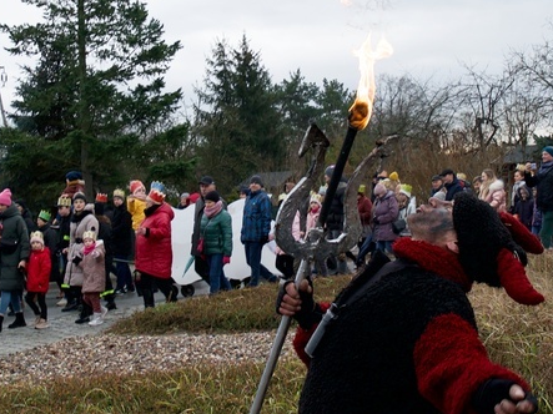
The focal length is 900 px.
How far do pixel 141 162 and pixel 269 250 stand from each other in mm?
15431

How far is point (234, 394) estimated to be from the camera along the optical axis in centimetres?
662

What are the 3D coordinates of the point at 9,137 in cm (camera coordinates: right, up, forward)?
(-832, 216, 2832)

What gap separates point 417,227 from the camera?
304 cm

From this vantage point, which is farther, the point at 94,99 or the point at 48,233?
the point at 94,99

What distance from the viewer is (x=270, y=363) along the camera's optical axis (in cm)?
369

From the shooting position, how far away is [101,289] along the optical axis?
12.4 m

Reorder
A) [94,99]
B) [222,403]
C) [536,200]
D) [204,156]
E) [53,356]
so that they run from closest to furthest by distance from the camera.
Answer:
[222,403], [53,356], [536,200], [94,99], [204,156]

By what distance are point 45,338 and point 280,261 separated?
794cm

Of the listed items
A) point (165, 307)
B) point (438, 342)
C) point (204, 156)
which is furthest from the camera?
point (204, 156)

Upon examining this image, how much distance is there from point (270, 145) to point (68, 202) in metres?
29.7

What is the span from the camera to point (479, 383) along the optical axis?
7.84 ft

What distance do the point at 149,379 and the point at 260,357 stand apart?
4.75ft

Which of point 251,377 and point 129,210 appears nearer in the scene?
point 251,377

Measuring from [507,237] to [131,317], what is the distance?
9.11 metres

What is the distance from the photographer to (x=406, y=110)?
101 ft

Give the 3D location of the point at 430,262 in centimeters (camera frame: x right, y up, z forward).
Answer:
(50, -18, 290)

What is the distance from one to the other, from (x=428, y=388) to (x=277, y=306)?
105cm

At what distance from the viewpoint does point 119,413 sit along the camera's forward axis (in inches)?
253

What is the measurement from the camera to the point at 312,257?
3.79 metres

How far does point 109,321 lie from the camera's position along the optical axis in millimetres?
12690

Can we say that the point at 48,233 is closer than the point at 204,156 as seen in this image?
Yes

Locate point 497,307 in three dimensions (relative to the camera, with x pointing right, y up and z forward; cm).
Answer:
(189, -86, 764)
